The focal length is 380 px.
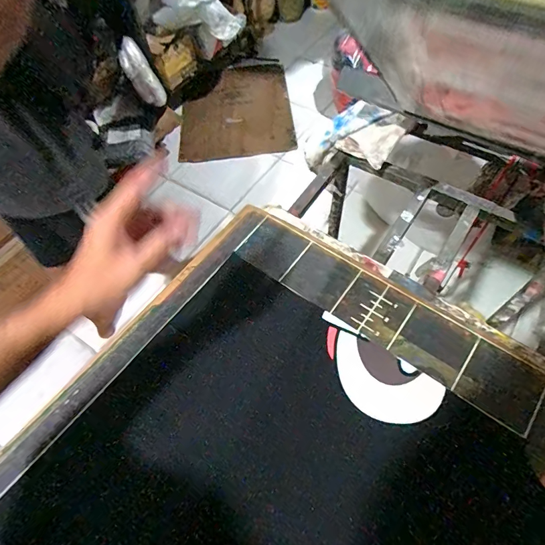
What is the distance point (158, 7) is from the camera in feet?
5.781

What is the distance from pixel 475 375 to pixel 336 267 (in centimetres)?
25.9

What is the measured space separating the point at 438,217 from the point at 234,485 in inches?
43.37

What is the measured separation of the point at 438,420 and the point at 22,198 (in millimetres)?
1423

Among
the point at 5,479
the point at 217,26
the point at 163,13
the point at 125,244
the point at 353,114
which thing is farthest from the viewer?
the point at 217,26

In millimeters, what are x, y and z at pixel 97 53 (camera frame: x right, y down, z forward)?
(-785, -980, 1721)

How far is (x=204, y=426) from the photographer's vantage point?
1.861 feet

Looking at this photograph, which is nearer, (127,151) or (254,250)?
(254,250)

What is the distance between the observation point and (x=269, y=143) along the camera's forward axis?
6.591ft

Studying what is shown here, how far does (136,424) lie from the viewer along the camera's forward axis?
55.9 cm

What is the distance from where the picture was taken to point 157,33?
6.051ft

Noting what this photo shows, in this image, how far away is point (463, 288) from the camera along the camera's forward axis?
4.937 feet

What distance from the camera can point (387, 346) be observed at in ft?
1.885

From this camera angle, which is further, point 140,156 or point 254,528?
point 140,156

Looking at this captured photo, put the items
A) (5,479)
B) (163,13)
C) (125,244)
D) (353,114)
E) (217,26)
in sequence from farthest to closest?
(217,26)
(163,13)
(353,114)
(5,479)
(125,244)

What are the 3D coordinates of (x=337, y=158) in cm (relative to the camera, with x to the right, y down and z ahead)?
(14.0, -24.7, 83.1)

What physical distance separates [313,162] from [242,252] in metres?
0.375

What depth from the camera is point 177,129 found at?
1992 millimetres

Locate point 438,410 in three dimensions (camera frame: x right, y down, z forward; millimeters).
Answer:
(229, 190, 527)

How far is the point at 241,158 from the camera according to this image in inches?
77.54

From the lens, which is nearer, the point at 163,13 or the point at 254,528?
the point at 254,528

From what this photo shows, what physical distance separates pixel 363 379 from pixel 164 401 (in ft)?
0.976

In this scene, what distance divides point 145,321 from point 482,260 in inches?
52.99
